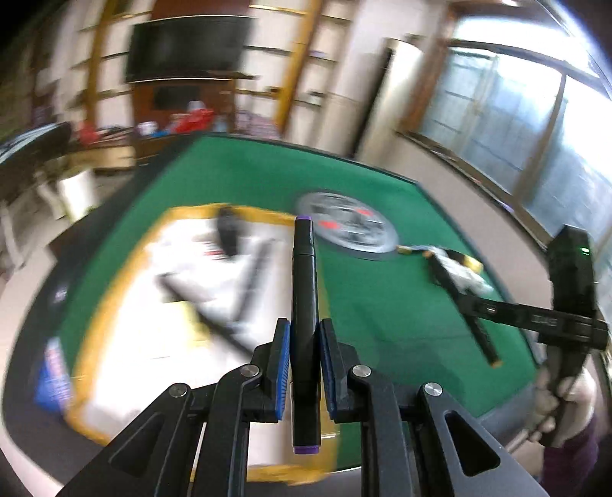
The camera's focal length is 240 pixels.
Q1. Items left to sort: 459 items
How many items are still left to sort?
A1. There are 459 items left to sort.

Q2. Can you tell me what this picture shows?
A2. A gripper holds a slim black stick-like object over a table with various items on it, in a room with shelves, a screen and large windows.

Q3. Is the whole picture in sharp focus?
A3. No, the nearby gripper is fairly sharp while much of the background is blurry.

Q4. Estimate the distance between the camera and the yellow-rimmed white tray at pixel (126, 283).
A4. 0.189 meters

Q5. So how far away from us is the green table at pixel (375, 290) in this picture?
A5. 0.315 meters

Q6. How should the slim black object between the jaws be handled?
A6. Grip it gently and keep it steady.

